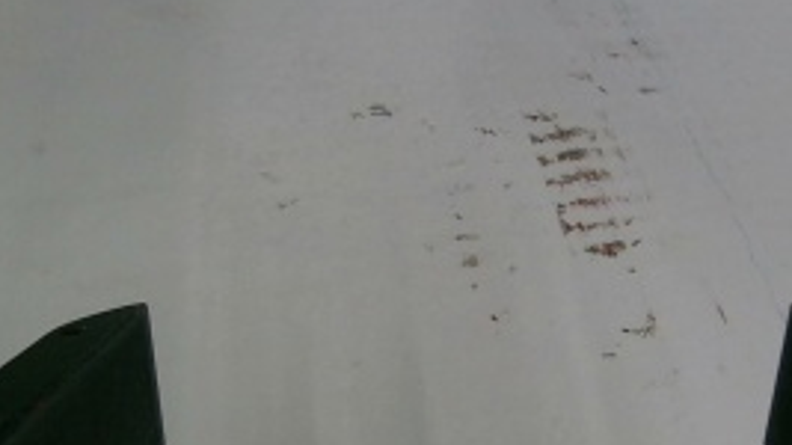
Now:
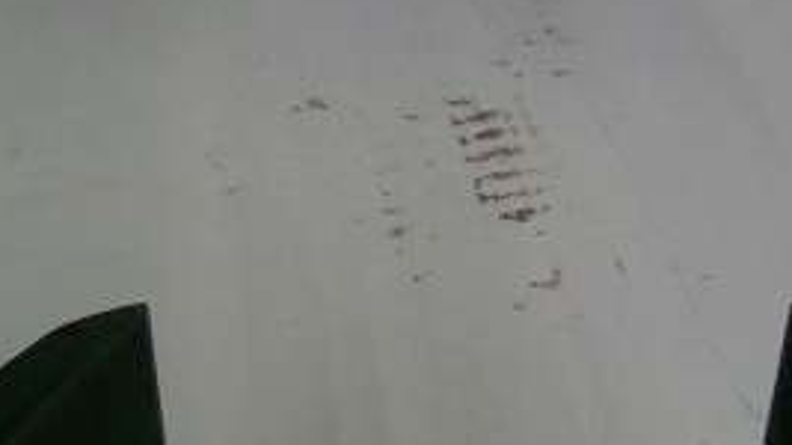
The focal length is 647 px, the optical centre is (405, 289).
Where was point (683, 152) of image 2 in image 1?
[786, 186]
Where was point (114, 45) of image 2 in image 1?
[155, 34]
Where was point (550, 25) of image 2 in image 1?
[635, 36]
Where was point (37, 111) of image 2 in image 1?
[66, 103]
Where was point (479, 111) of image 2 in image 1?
[560, 128]
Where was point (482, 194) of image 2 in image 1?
[565, 222]
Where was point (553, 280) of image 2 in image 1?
[647, 326]
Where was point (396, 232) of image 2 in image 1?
[469, 262]
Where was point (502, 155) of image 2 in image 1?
[587, 179]
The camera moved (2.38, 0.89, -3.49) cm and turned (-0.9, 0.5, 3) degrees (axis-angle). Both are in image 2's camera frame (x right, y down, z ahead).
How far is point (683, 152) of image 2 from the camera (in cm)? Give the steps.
Same point in image 1: (786, 186)
Lens distortion: small
Without the rotation = (786, 186) rotated by (0.9, -0.5, -3) degrees = (773, 156)
Parallax in x = 773 - 683 = 90 px
Pixels from centre = 773 - 405 = 368 px
Depth = (focal length · move right - pixels from centre · move ahead) / parallax = (647 · 2.38 - 368 · (-3.49)) / 90 = (1539.86 - (-1284.32)) / 90 = 2824.18 / 90 = 31.4 cm
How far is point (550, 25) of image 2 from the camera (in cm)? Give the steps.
Same point in image 1: (635, 36)
Lens distortion: small
Without the rotation = (635, 36) rotated by (0.9, -0.5, -3) degrees = (616, 13)
Parallax in x = 616 - 550 = 66 px
Pixels from centre = 616 - 405 = 211 px
Depth = (focal length · move right - pixels from centre · move ahead) / parallax = (647 · 2.38 - 211 · (-3.49)) / 66 = (1539.86 - (-736.39)) / 66 = 2276.25 / 66 = 34.5 cm
